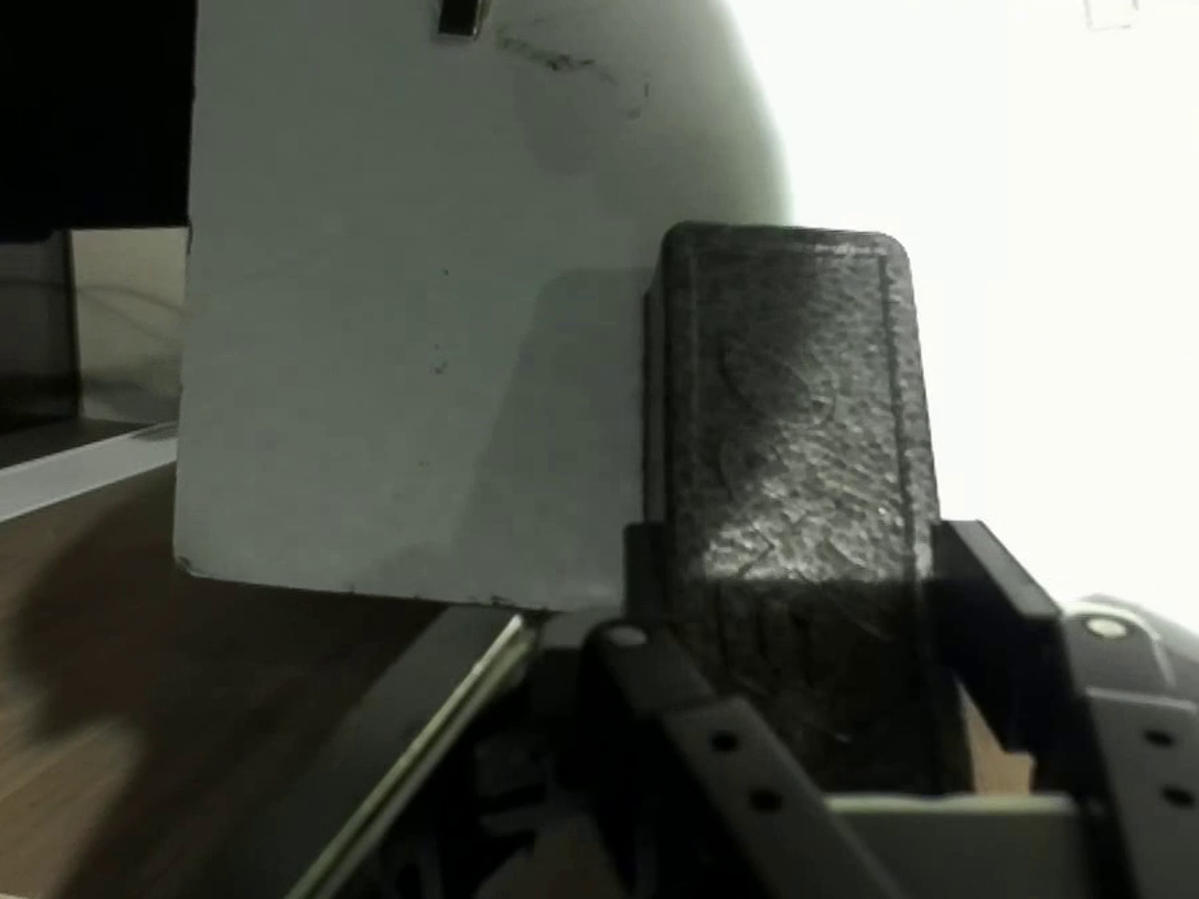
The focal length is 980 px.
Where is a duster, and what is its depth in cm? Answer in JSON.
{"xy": [798, 389], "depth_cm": 17.8}
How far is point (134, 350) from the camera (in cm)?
131.8
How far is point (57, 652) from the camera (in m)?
0.595
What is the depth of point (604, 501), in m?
0.232
